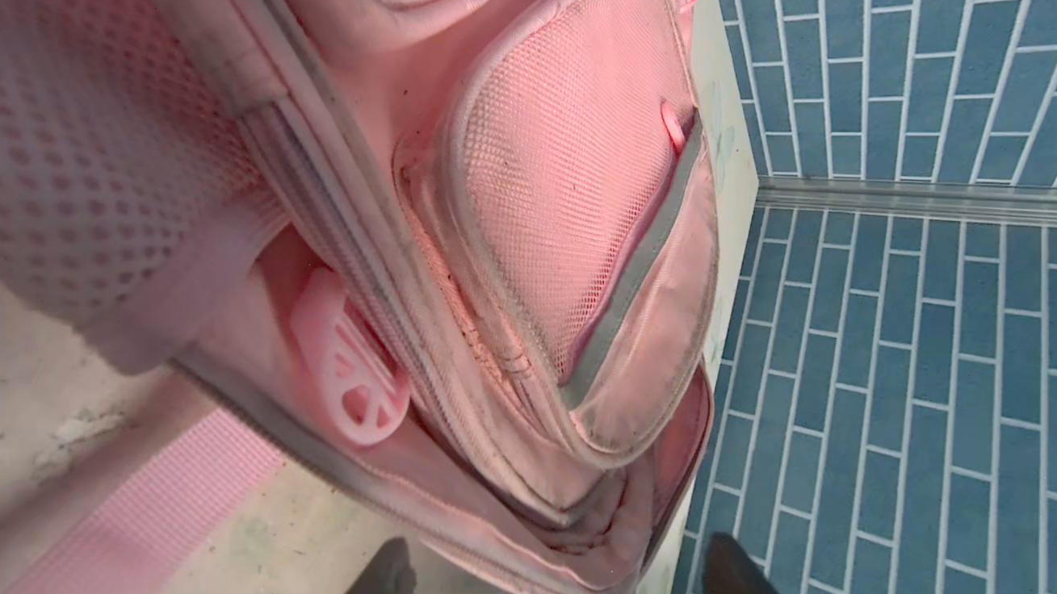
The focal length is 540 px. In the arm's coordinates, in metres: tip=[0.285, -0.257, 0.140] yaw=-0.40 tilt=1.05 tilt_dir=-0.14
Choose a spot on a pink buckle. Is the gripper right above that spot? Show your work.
Pink buckle: at (361, 391)
Spot straight below the gripper: (162, 382)
Gap right in the picture ≈ 0.004 m
Gap up in the picture ≈ 0.017 m
Picture right, in the arm's axes = (cos(yaw), sin(yaw)) = (cos(-0.40), sin(-0.40)) = (0.921, -0.389)
Picture up, in the arm's axes = (-sin(yaw), cos(yaw)) = (0.389, 0.921)
Move = gap right × picture right + gap up × picture up = 0.004 × (0.921, -0.389) + 0.017 × (0.389, 0.921) = (0.010, 0.014) m
Goal = tip + move = (0.285, -0.257) + (0.010, 0.014) = (0.295, -0.243) m
Length of the move = √(0.010² + 0.014²) = 0.017 m
Lined up (within 0.02 m)? 0.017 < 0.02, so yes
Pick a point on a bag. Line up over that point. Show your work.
Bag: at (334, 159)
Spot straight below the gripper: (162, 382)
Gap right in the picture ≈ 0.002 m
Gap up in the picture ≈ 0.063 m
Picture right, in the arm's axes = (cos(yaw), sin(yaw)) = (cos(-0.40), sin(-0.40)) = (0.921, -0.389)
Picture up, in the arm's axes = (-sin(yaw), cos(yaw)) = (0.389, 0.921)
Move = gap right × picture right + gap up × picture up = 0.002 × (0.921, -0.389) + 0.063 × (0.389, 0.921) = (0.026, 0.057) m
Goal = tip + move = (0.285, -0.257) + (0.026, 0.057) = (0.311, -0.200) m
Length of the move = √(0.026² + 0.057²) = 0.063 m
Already lined up (within 0.02 m)? 0.063 ≥ 0.02, so no
